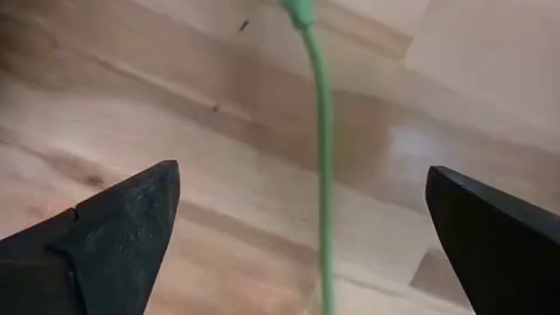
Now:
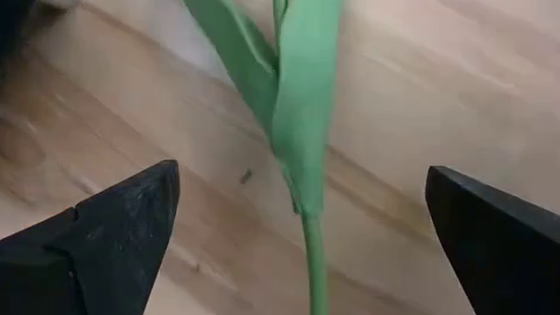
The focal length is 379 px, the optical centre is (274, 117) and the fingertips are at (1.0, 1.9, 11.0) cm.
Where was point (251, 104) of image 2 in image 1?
out of view
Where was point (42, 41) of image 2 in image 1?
out of view
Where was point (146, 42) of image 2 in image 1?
out of view
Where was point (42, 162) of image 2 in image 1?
[57, 50]
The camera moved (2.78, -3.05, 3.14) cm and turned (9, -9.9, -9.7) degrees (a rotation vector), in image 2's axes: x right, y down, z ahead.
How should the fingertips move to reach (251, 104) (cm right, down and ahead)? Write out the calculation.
Same point in image 1: out of view, so can't triangulate
Estimated depth ≈ 10.5 cm
Right of the camera = (x − centre x) × depth / focal length = (251 − 274) × 10.5 / 379 = -0.6 cm
Down from the camera = (y − centre y) × depth / focal length = (104 − 117) × 10.5 / 379 = -0.4 cm
Offset = (right, down, depth) − fingertips = (-0.6, -0.4, 10.5) − (1.0, 1.9, 11.0) = (-1.6, -2.3, -0.5) cm
Between the fingers? no
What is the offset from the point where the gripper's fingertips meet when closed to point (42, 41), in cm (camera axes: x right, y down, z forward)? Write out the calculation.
Same point in image 1: out of view, so can't triangulate
Estimated depth ≈ 13.5 cm
Right of the camera = (x − centre x) × depth / focal length = (42 − 274) × 13.5 / 379 = -8.3 cm
Down from the camera = (y − centre y) × depth / focal length = (41 − 117) × 13.5 / 379 = -2.7 cm
Offset = (right, down, depth) − fingertips = (-8.3, -2.7, 13.5) − (1.0, 1.9, 11.0) = (-9.3, -4.6, 2.5) cm
Between the fingers? no
